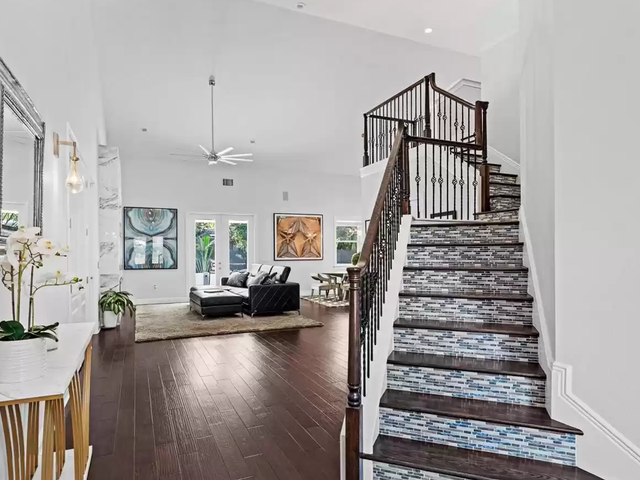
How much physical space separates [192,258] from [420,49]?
6978mm

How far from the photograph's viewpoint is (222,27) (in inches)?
208

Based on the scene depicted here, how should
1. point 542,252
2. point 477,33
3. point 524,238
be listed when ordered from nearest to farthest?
1. point 542,252
2. point 524,238
3. point 477,33

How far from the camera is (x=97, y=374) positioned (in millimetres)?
3893

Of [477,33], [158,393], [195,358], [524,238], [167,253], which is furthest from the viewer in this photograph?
[167,253]

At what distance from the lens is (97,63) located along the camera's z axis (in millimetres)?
5656

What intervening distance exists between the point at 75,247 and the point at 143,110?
13.6 feet

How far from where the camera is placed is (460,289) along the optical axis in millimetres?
2930

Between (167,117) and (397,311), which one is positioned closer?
(397,311)

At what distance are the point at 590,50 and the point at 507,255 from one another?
142 cm

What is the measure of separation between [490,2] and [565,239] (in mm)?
3974

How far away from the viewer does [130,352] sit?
478 centimetres

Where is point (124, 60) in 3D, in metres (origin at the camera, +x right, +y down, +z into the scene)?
(-2.84, -2.59, 5.78)

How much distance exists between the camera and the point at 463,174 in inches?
224

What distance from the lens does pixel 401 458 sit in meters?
1.98

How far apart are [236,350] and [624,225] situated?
4084mm

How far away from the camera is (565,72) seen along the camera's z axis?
6.96 ft

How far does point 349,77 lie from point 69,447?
6.24 meters

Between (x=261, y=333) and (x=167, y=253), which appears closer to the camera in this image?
(x=261, y=333)

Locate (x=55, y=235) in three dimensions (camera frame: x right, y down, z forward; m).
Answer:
(-1.96, -0.03, 2.90)

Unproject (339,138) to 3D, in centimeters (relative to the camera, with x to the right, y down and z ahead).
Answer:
(42, -226, 902)

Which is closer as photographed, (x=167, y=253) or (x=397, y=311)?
(x=397, y=311)

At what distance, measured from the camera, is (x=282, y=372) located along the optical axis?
3953mm
